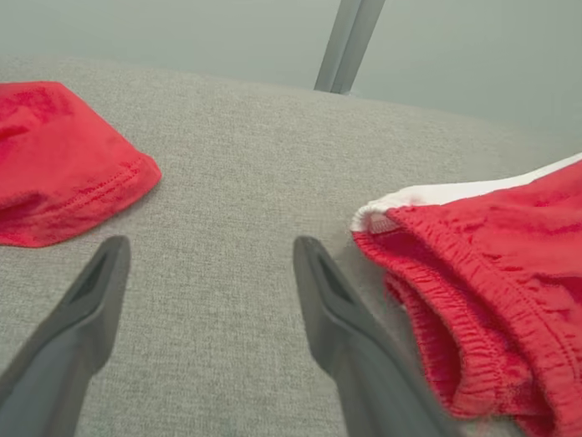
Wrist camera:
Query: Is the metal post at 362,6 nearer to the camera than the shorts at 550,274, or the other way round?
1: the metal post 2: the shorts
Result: 2
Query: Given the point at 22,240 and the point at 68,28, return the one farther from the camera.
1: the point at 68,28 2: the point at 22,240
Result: 1
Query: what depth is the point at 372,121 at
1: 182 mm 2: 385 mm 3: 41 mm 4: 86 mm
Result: 2
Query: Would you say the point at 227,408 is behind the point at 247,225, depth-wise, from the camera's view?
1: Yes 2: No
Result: 2
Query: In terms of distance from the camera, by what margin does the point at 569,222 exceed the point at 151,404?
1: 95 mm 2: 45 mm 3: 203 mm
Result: 1
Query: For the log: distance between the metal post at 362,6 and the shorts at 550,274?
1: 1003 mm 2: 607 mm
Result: 2
